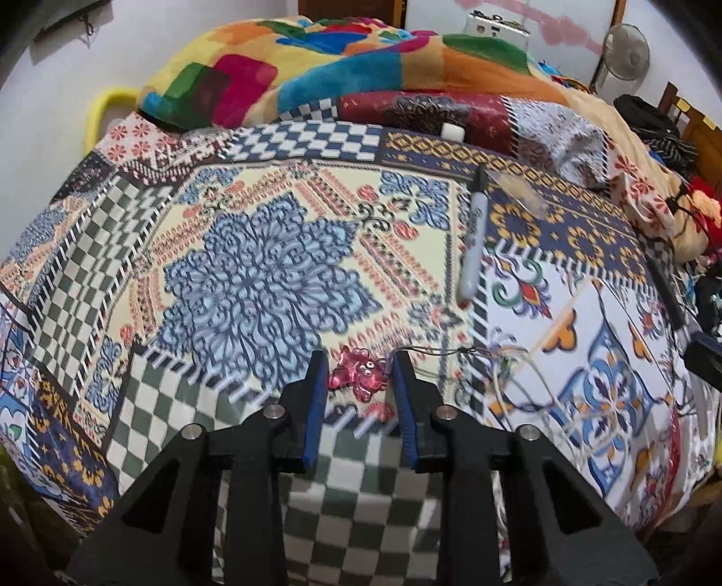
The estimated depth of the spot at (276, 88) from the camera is 12 in.
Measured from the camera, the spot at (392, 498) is 4 in away.
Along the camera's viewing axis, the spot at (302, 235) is 6 in out.
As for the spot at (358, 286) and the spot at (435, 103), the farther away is the spot at (435, 103).
